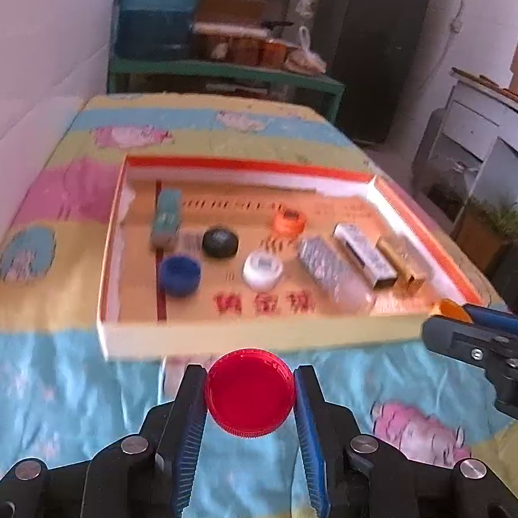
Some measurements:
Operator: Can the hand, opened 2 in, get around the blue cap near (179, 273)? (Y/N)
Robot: Y
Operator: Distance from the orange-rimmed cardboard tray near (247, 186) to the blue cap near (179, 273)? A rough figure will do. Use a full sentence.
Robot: The vector from the blue cap near (179, 273) to the orange-rimmed cardboard tray near (247, 186) has a length of 7 in.
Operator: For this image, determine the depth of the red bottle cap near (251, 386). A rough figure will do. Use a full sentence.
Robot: The z-distance from the camera to the red bottle cap near (251, 386) is 5 in.
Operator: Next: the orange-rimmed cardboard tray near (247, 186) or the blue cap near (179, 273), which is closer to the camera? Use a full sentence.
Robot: Between the orange-rimmed cardboard tray near (247, 186) and the blue cap near (179, 273), the one more in the foreground is the blue cap.
